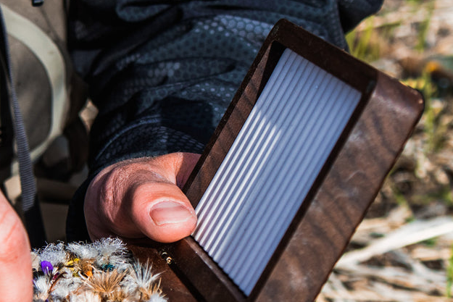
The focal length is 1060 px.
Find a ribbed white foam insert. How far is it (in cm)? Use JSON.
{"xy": [272, 166], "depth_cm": 38.9}
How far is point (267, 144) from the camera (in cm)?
39.6
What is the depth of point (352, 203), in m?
0.350
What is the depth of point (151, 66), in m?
0.539
